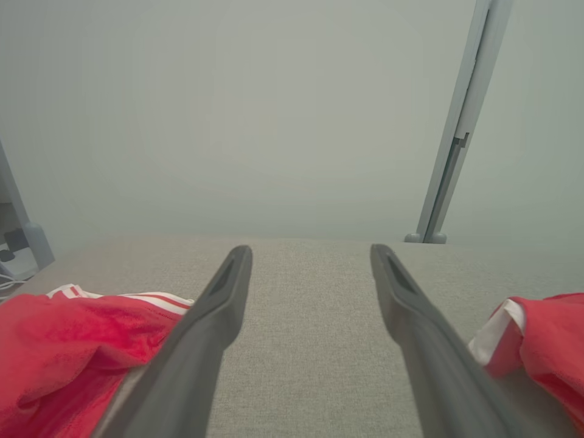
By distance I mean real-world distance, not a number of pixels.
Measured point to point, the spot at x=446, y=131 and the spot at x=242, y=68 are 46.4cm apart.
From the camera's viewpoint, the closer of the spot at x=446, y=131 and the spot at x=257, y=390 is the spot at x=257, y=390.
The picture puts the spot at x=242, y=68 at a depth of 60.6cm.
The additional distance from the camera to the spot at x=502, y=36, beyond the spot at x=112, y=276, is 20.5cm.
The camera depth at the spot at x=339, y=210 is 73.9cm.
From the lens, the spot at x=311, y=151 is about 67.7cm away.
The 3D distance between the spot at x=339, y=210 and the spot at x=311, y=151 comes to 16.2cm.
The spot at x=502, y=36 and the spot at x=112, y=276 sit about 81.5cm from each other.
